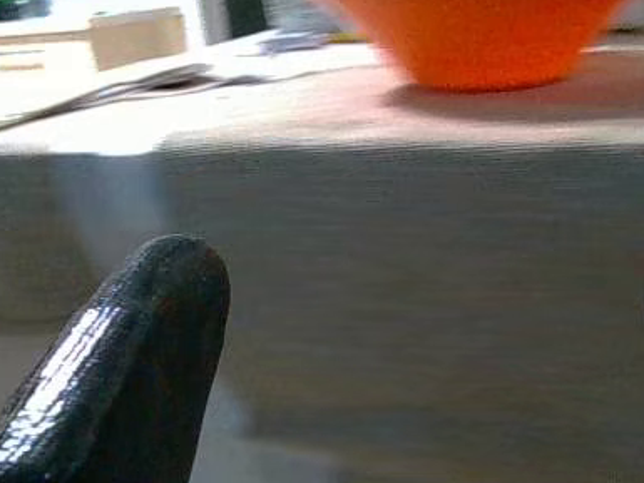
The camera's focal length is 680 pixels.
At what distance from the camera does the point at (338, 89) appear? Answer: 35.5 cm
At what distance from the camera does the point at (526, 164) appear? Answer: 22.6 cm
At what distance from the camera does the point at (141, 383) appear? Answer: 7.2 cm
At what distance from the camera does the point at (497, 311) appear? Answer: 25.1 cm
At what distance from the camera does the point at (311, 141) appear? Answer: 25.6 cm
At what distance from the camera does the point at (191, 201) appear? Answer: 28.1 cm
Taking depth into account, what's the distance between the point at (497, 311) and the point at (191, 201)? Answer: 13.0 cm
